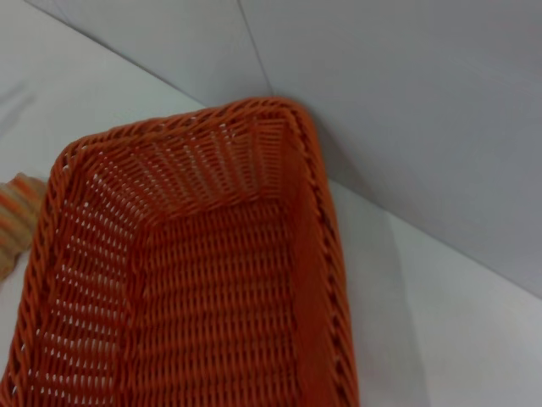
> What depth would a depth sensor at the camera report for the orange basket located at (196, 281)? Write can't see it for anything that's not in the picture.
15.7 inches
